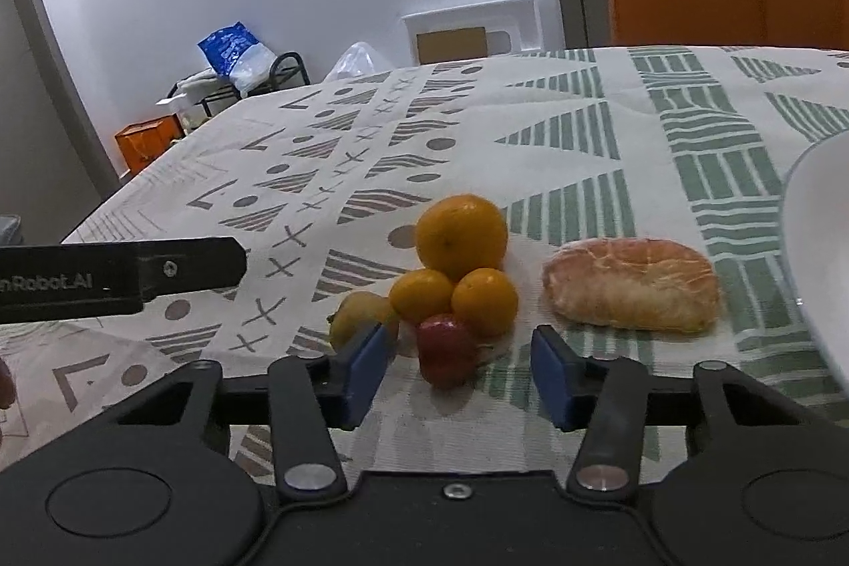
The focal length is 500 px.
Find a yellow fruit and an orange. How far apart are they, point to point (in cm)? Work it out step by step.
Yellow fruit: at (419, 296), depth ≈ 18.6 cm
Orange: at (460, 235), depth ≈ 19.3 cm
Difference in the image plane ≈ 2.7 cm
Depth difference = 19.3 - 18.6 = 0.7 cm
Straight-line distance = √(difference in the image plane² + depth difference²) = √(2.7² + 0.7²) = 2.8 cm
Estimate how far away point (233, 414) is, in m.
0.083
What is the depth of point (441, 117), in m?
0.344
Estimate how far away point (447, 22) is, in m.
1.579
